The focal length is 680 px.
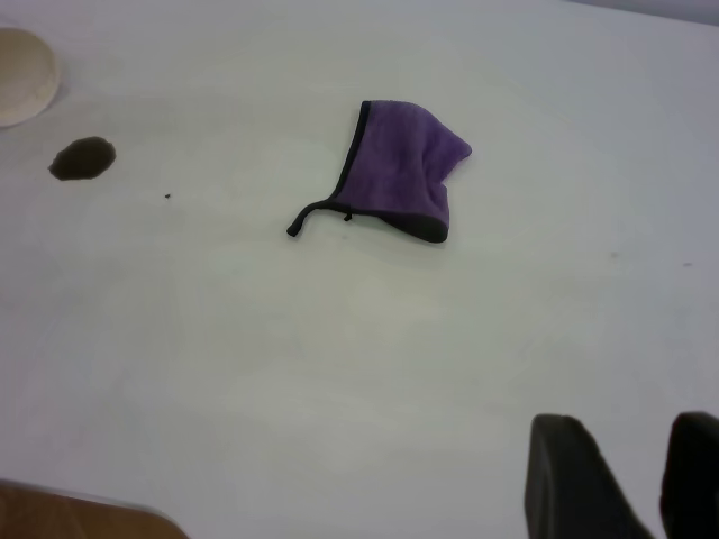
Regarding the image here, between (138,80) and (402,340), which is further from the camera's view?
(138,80)

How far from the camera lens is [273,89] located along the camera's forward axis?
630mm

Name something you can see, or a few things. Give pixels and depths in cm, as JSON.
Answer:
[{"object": "rag", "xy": [400, 168], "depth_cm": 57.1}, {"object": "stain", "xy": [81, 158], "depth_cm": 58.1}]

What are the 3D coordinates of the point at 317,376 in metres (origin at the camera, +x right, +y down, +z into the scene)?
(-0.026, 0.074, 0.497)

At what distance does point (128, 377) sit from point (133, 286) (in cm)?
7.4

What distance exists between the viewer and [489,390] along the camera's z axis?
0.50m

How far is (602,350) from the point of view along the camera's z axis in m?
0.52

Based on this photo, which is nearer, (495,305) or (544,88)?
(495,305)

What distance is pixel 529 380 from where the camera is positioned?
503mm

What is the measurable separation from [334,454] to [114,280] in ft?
0.71

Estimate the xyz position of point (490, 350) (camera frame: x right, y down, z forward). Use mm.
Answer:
(103, 57, 513)

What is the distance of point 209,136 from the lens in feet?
1.97

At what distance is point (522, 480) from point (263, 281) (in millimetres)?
238

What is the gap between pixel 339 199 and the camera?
565 mm

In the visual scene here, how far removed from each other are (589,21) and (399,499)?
51.3 centimetres

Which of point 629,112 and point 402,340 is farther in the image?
point 629,112

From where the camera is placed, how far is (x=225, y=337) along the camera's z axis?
1.666 feet

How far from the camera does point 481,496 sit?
461 millimetres
